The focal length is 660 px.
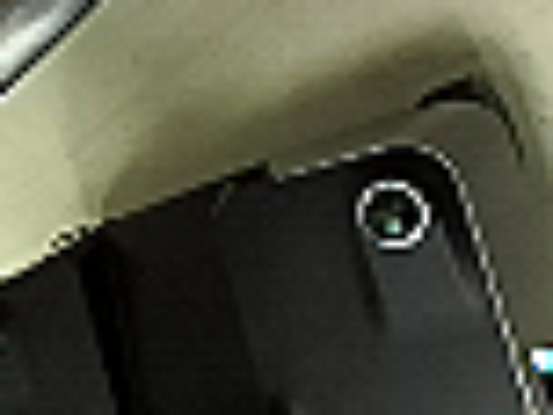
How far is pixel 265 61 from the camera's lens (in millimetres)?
864

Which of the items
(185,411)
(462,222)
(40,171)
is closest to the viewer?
(462,222)

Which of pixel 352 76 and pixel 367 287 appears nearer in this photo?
pixel 367 287

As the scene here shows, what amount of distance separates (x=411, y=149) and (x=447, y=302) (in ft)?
0.396

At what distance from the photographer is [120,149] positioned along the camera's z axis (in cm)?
99.9

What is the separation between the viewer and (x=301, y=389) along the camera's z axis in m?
0.575

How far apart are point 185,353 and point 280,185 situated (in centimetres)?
23.3

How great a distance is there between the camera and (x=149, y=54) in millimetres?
938

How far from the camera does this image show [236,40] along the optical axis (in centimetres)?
87.5

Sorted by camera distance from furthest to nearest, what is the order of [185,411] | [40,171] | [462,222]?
[40,171], [185,411], [462,222]

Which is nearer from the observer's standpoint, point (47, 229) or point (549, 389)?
point (549, 389)

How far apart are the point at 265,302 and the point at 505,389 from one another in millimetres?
211

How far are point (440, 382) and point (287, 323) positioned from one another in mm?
139

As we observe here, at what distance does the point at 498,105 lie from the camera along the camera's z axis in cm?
70.6

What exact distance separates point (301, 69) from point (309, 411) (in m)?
0.446

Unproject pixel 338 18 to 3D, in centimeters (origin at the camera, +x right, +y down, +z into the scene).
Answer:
(7.5, -23.0, 81.2)

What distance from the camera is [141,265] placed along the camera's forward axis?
0.726 m

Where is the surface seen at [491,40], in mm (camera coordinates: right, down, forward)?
(237, -185, 740)

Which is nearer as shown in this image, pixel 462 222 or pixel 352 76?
pixel 462 222

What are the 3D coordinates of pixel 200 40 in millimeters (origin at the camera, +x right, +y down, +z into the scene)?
(-104, -227, 898)

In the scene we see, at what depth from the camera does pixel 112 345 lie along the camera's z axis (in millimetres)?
716

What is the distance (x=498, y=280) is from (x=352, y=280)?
114 millimetres

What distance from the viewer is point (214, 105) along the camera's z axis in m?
0.910
